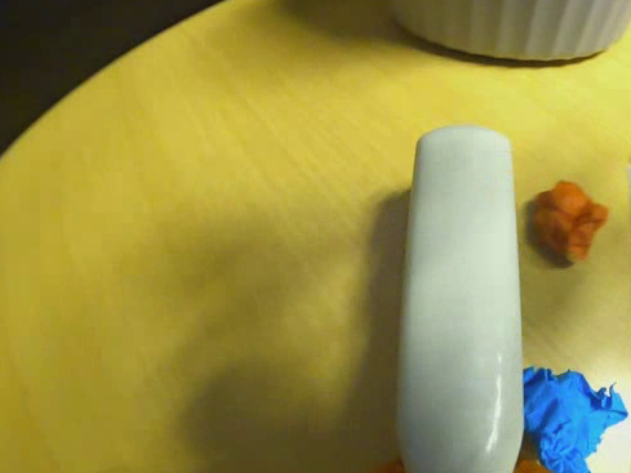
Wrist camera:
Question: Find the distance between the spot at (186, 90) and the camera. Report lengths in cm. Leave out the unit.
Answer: 27.7

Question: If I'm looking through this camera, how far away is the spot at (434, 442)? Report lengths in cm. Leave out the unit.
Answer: 8.5

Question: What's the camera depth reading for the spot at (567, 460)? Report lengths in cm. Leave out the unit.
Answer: 10.9

